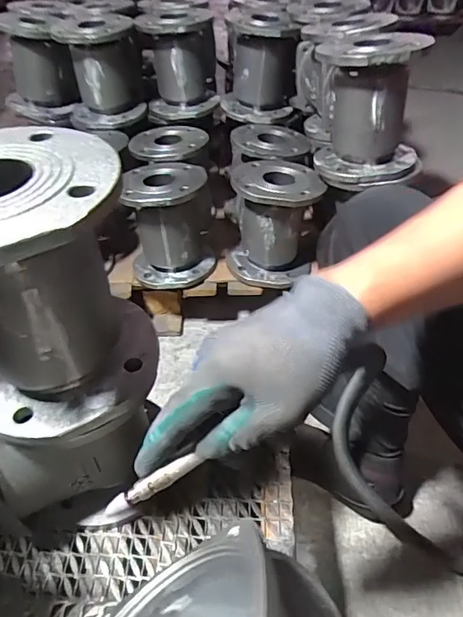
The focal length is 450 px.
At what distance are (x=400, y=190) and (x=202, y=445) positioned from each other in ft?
1.180

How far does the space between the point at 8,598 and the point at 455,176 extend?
1.900 m

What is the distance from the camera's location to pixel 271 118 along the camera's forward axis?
1.076 m

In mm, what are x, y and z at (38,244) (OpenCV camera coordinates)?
(-117, -38, 272)

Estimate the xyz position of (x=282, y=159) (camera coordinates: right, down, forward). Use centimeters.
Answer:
(10.6, -31.0, 94.7)

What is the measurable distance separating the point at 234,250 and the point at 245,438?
76.1cm

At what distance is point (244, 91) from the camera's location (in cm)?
103.7

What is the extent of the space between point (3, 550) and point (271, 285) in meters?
0.652

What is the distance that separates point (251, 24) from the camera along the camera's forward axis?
3.002 ft

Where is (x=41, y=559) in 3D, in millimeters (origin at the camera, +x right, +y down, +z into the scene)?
(-216, 286, 505)

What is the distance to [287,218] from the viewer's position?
0.879 meters

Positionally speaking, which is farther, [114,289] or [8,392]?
[114,289]

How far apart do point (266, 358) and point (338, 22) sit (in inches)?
33.75

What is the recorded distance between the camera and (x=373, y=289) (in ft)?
0.963

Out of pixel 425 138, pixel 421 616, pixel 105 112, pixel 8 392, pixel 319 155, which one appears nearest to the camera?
pixel 8 392

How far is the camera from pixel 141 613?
0.323 m

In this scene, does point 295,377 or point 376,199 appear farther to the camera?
point 376,199

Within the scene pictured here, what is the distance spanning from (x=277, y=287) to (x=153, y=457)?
2.214 ft

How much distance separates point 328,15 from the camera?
3.027 ft

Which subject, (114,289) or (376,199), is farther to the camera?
(114,289)

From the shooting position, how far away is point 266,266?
0.957 metres

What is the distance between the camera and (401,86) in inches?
30.03

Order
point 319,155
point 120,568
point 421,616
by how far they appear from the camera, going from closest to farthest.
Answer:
1. point 120,568
2. point 421,616
3. point 319,155
